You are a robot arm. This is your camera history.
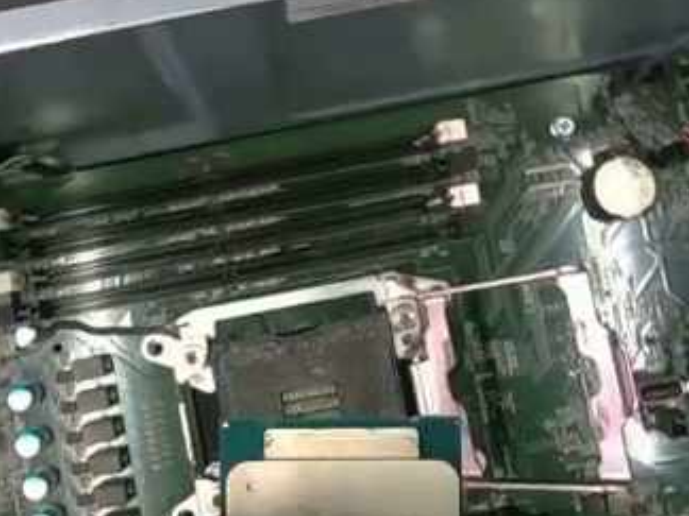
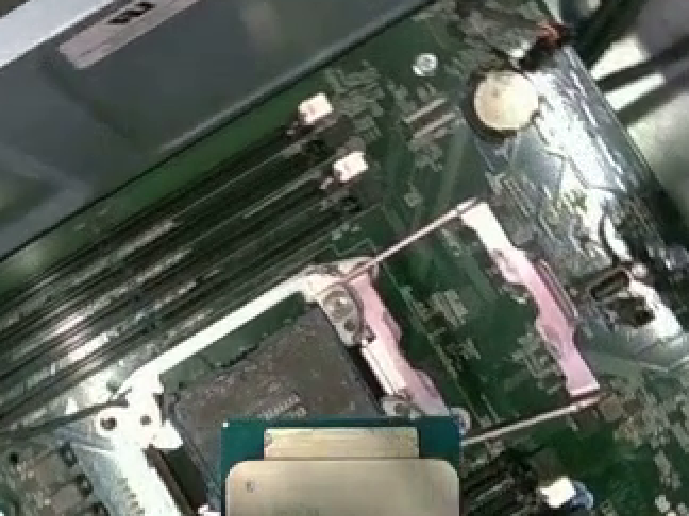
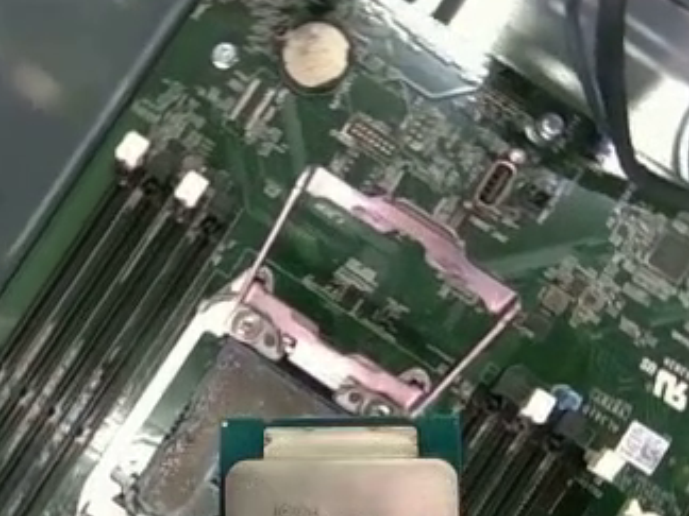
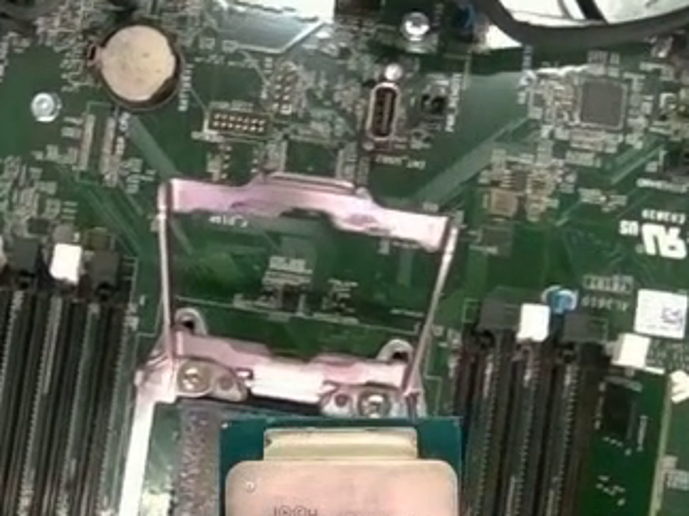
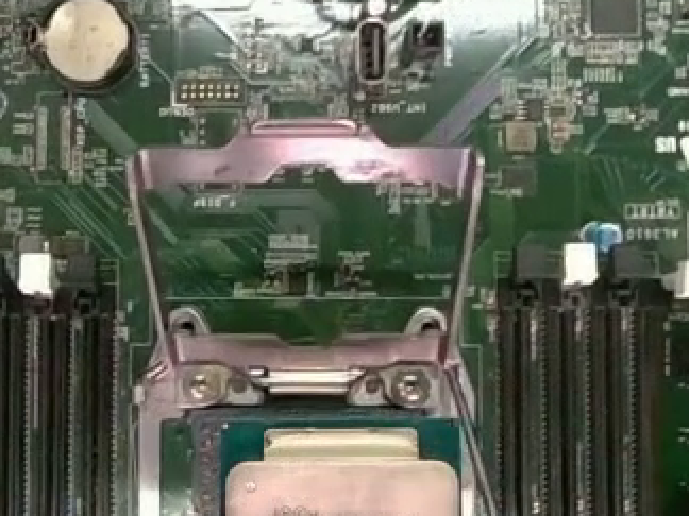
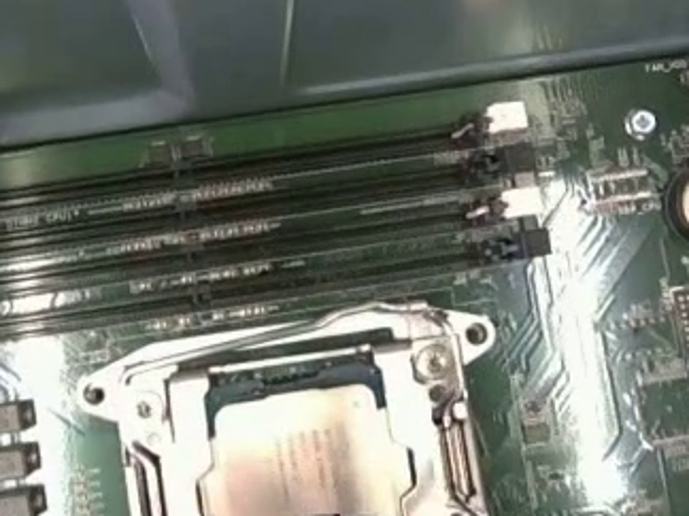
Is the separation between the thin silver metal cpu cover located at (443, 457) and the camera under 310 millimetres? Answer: yes
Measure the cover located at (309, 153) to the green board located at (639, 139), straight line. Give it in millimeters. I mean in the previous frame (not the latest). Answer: ~76 millimetres
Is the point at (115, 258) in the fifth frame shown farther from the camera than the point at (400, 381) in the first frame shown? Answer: no
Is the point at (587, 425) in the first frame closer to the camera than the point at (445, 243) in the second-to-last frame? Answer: no
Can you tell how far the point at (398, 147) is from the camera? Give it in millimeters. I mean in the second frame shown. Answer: ~273 millimetres
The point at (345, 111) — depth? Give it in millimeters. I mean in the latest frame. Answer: ~212 millimetres
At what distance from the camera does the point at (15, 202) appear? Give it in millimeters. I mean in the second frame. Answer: ~230 millimetres
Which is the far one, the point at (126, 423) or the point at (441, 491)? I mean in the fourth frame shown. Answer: the point at (126, 423)
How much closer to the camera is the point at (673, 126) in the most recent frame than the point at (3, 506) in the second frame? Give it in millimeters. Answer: 37 millimetres
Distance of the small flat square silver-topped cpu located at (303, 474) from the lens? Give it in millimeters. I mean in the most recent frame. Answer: ~197 millimetres
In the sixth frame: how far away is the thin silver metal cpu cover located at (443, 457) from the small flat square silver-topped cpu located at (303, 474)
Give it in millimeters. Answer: ~33 millimetres
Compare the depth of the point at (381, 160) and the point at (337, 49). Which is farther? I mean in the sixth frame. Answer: the point at (381, 160)
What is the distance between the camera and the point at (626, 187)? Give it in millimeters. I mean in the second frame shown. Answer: ~276 millimetres
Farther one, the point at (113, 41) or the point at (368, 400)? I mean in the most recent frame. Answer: the point at (368, 400)
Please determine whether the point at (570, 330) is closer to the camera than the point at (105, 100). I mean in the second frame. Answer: no
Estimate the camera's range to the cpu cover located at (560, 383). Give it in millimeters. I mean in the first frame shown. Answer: ~281 millimetres
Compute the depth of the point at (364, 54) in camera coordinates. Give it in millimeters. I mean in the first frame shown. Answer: ~216 millimetres
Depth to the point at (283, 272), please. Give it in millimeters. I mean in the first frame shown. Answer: ~277 millimetres
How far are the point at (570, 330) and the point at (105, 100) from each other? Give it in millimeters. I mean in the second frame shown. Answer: ~152 millimetres
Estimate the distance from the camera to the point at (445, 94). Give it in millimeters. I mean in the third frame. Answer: ~258 millimetres
